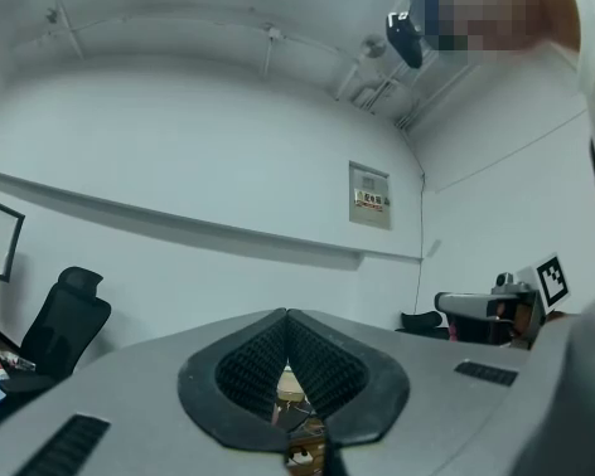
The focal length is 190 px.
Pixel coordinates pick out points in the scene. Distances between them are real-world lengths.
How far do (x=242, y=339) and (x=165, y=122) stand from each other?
5.498 ft

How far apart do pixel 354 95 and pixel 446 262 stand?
186.2 centimetres

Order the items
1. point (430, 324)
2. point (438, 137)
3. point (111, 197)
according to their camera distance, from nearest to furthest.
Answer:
point (111, 197) → point (430, 324) → point (438, 137)

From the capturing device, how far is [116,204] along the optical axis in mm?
948

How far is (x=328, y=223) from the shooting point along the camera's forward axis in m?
1.336

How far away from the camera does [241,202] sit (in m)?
1.172

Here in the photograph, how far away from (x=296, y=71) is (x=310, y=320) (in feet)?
7.149

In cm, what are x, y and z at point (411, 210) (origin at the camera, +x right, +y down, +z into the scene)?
(107.2, -23.8, 164.2)

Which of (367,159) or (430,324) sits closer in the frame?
(430,324)

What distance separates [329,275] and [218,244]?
0.828 meters

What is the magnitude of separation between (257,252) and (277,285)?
10.40 inches

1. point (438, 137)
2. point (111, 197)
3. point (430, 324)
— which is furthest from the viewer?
point (438, 137)

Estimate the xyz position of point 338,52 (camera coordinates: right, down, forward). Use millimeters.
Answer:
(410, -1667, 1253)

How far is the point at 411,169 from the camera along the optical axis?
1.789 metres

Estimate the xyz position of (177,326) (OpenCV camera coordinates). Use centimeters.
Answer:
(-75.9, 59.0, 103.8)

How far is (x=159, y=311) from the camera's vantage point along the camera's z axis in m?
1.019

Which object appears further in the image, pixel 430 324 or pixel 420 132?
pixel 420 132

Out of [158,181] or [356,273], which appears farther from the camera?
[356,273]

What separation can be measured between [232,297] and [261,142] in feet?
3.709

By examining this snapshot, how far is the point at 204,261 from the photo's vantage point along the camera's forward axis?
116.3 centimetres

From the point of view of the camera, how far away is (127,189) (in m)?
0.946

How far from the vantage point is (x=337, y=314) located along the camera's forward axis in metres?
1.380

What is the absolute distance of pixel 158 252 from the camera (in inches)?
42.40
